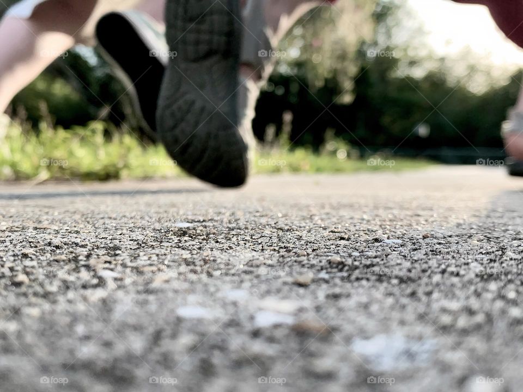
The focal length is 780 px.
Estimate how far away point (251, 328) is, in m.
0.742
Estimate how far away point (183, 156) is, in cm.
132.2
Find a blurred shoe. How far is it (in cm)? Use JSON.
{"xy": [136, 59], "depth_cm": 138.4}
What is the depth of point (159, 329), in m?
0.738
